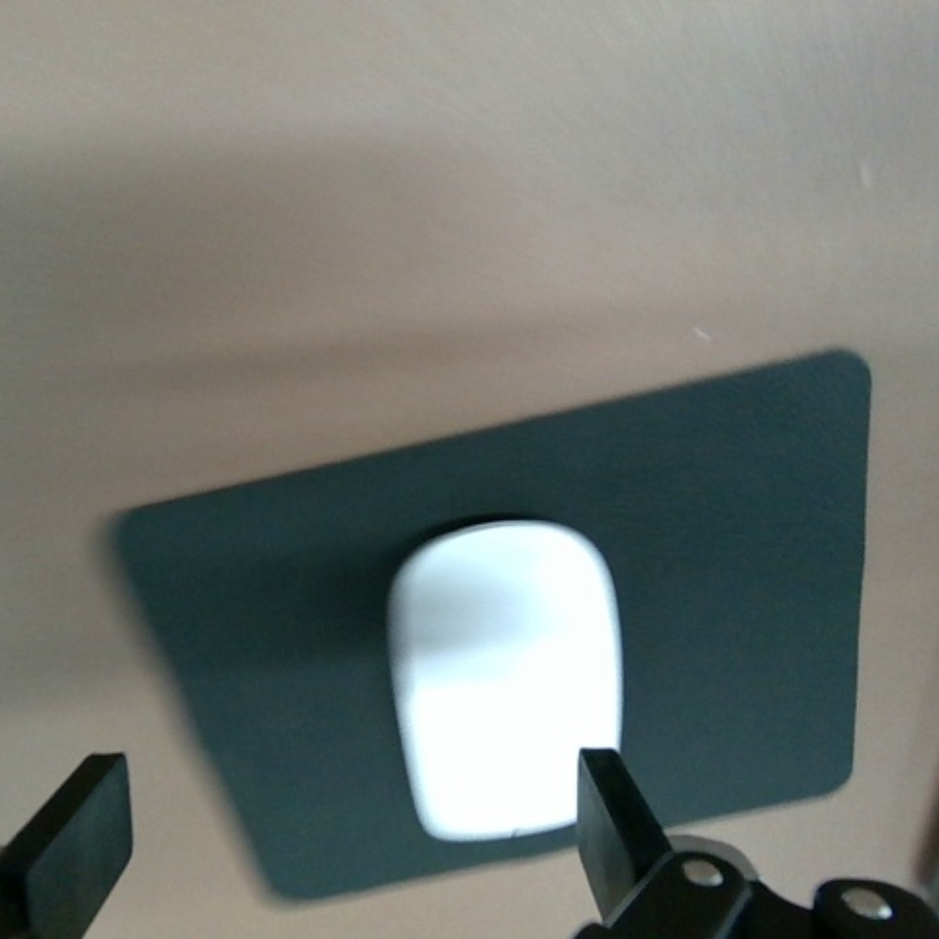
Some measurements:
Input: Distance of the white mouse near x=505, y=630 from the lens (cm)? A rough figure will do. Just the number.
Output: 22
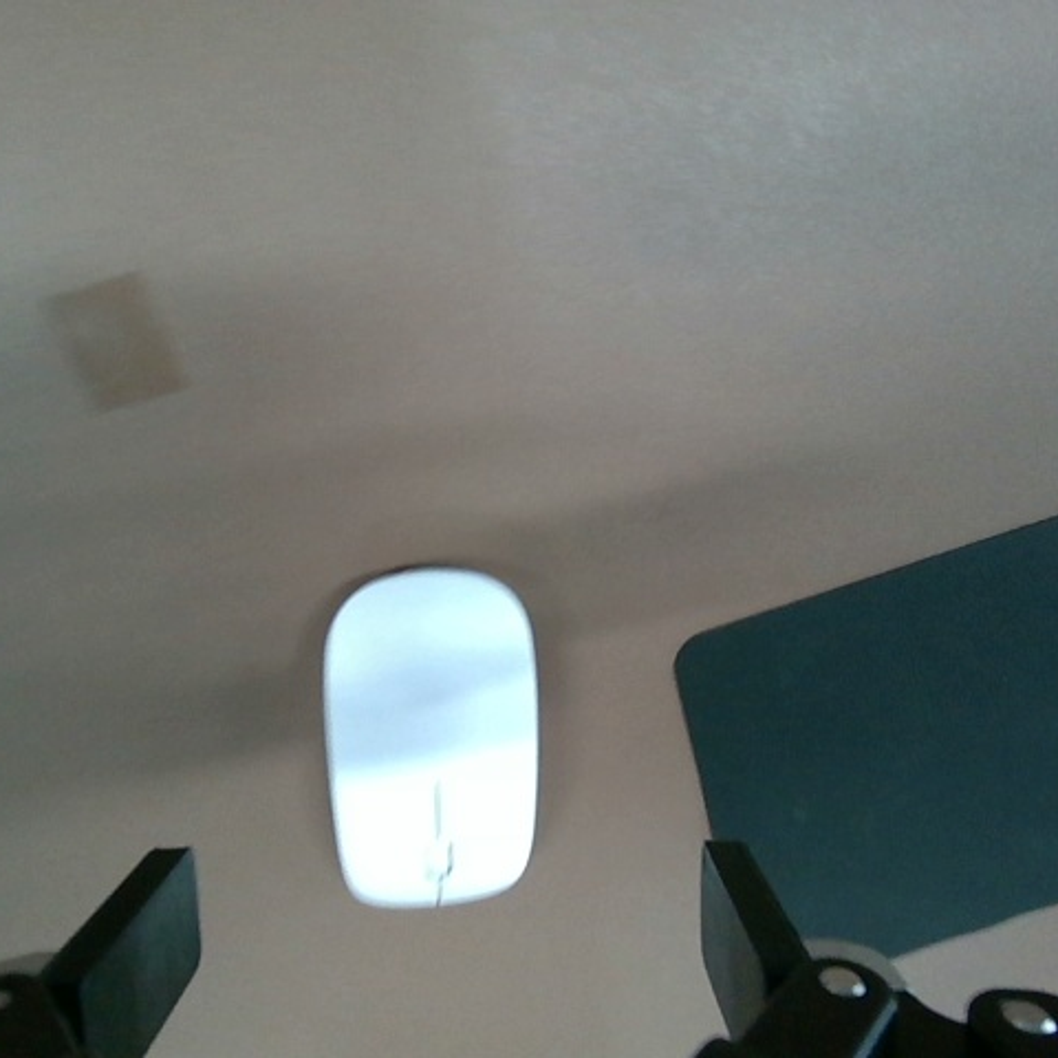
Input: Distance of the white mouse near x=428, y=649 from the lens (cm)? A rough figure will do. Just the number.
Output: 24
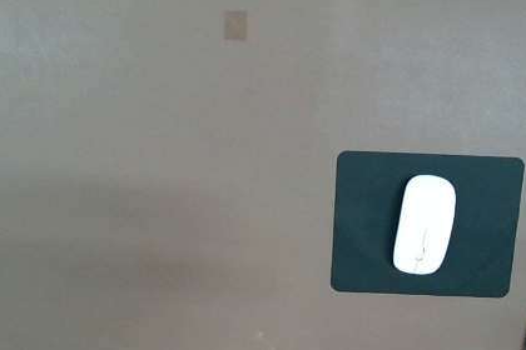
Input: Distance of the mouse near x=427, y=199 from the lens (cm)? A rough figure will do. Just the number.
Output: 54
